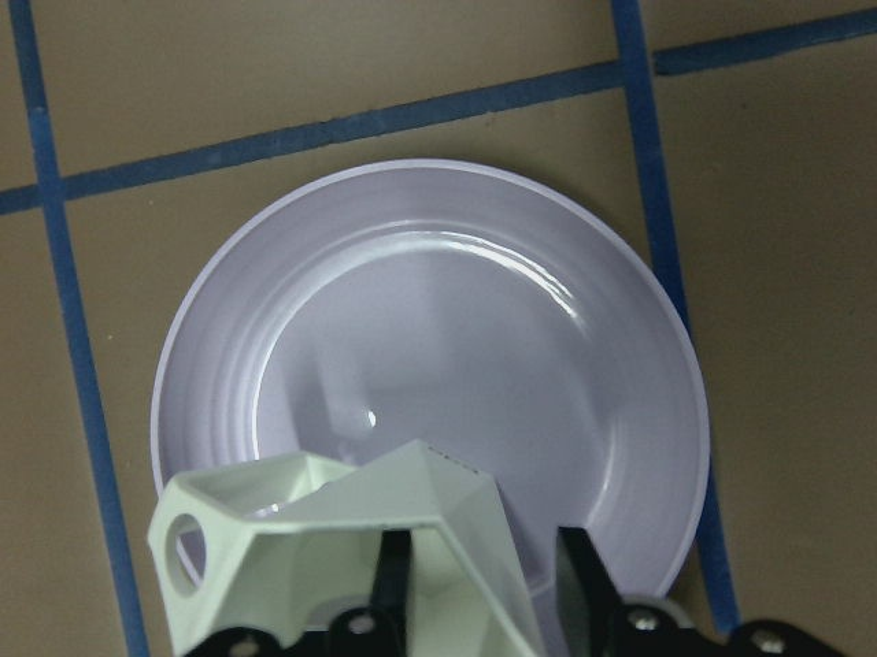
Find the gripper-frame vertical offset from the pointing axis to the pale lavender plate near (452, 329).
1. 0.050 m up
2. 0.050 m down
1. 0.050 m up
With 0.054 m more along my pointing direction, would I still be short of the pale lavender plate near (452, 329)?
1. No
2. Yes
2. Yes
teleop check: sideways distance from claw to the pale lavender plate near (452, 329)?
0.008 m to the left.
